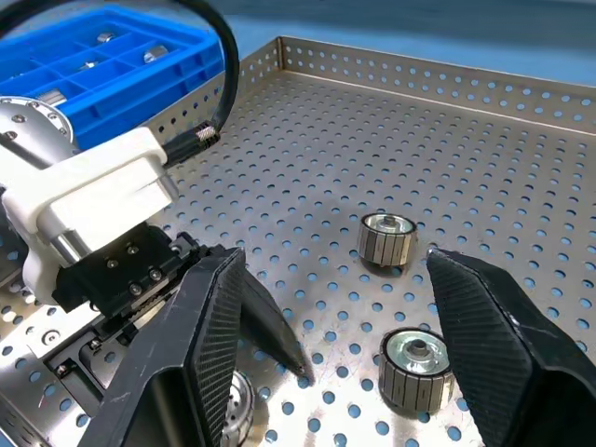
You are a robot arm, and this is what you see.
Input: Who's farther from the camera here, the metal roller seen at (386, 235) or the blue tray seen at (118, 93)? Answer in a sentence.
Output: The blue tray is the more distant one.
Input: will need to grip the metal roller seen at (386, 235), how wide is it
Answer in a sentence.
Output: I'd estimate 36mm.
